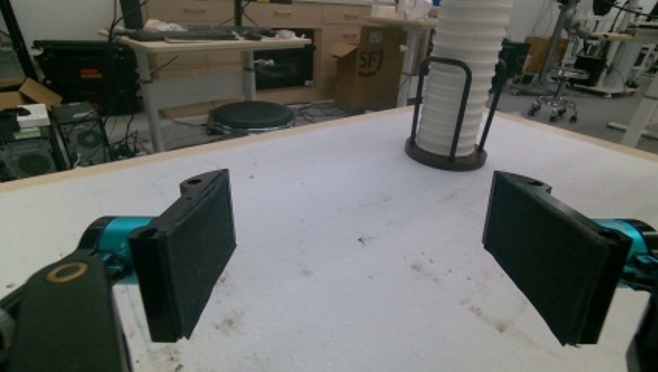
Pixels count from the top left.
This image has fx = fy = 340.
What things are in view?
There is a stack of white ribbed cups in a black wire holder, two black gripper fingers, a white table, a cardboard box, desks, a stool and computer equipment.
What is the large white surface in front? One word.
Table
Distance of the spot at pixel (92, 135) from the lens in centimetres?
141.5
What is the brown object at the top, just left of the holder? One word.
Box
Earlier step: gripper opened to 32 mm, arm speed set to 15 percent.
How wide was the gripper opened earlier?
The gripper was opened to 32 mm.
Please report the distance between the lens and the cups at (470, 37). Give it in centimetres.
36.8
